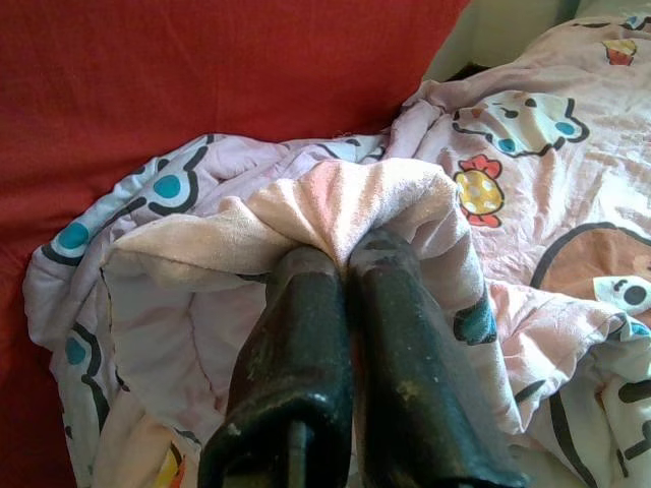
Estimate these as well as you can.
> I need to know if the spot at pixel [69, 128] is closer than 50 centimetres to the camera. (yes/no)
yes
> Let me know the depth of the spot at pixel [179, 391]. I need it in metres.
about 0.161 metres
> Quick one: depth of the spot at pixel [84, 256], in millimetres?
about 389 millimetres
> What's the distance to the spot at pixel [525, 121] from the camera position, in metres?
about 0.616 metres
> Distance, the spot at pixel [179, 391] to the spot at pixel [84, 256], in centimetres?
about 28.8 centimetres
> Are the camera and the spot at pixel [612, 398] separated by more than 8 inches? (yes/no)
yes
